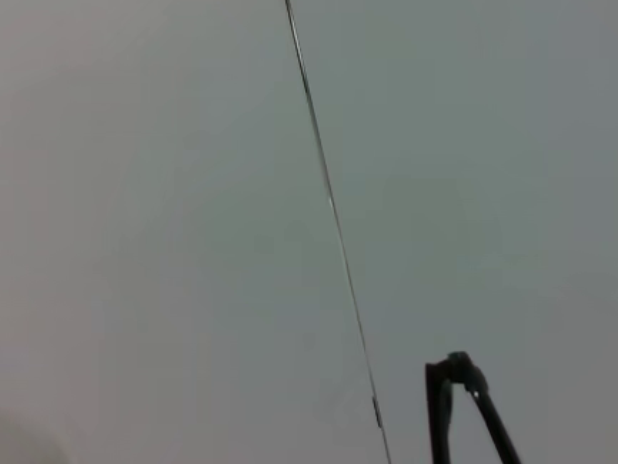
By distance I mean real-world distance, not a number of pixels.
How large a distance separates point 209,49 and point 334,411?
0.350m

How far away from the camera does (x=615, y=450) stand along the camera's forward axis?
766 millimetres

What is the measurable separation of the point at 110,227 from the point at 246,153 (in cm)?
13.5

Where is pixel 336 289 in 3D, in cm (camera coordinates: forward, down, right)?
(77.6, 5.1, 2.4)

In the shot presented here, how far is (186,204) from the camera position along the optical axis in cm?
78.1

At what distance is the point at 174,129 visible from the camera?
792 mm

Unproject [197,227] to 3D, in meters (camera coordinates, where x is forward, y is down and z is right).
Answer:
(0.778, -0.004, -0.098)

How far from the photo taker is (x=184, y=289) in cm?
76.7

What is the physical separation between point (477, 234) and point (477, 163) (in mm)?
69

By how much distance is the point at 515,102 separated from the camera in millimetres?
827

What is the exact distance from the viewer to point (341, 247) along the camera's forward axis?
78.4cm

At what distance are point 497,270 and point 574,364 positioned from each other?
0.362 feet

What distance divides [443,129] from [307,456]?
1.065ft

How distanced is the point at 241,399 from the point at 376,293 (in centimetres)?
14.9

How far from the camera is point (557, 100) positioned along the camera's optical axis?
83.1cm

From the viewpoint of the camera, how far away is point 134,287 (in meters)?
0.764

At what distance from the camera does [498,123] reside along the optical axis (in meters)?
0.822

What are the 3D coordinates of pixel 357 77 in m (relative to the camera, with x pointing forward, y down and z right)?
(0.817, -0.146, 0.046)
